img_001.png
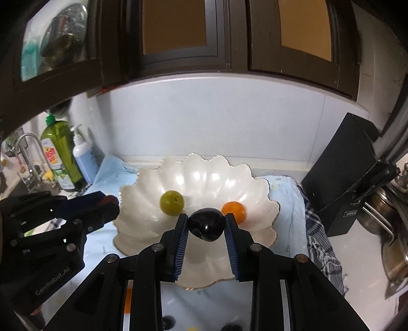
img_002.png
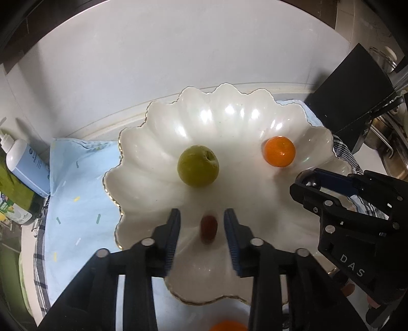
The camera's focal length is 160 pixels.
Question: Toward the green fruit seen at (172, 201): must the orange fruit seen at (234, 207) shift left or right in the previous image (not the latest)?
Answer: Left

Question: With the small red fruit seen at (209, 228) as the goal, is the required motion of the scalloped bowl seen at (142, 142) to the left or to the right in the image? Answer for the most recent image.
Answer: Right

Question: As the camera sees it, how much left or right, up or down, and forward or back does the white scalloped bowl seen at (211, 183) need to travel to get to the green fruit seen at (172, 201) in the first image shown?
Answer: Left by 0.074 m, down by 0.030 m and back by 0.072 m

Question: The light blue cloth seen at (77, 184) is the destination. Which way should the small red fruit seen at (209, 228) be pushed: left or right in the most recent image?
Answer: Left

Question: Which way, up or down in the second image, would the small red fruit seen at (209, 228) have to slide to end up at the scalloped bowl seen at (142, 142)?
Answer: Up

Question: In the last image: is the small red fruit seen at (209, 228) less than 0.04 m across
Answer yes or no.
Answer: Yes

